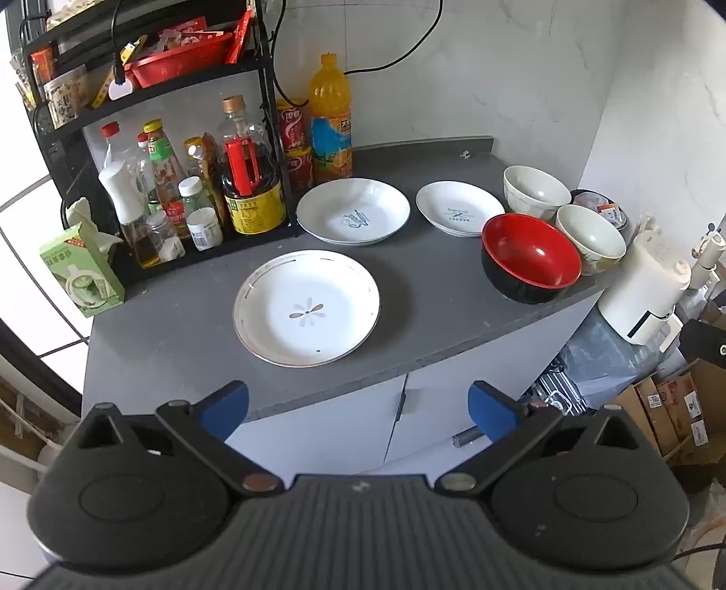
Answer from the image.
- camera-to-surface at (370, 34) distance: 50.3 centimeters
- camera depth of the surface at (138, 61): 29.6 centimeters
- depth separation the surface at (359, 420) to the surface at (462, 443): 47.6 centimeters
- the surface at (635, 170) distance to camera: 79.2 centimeters
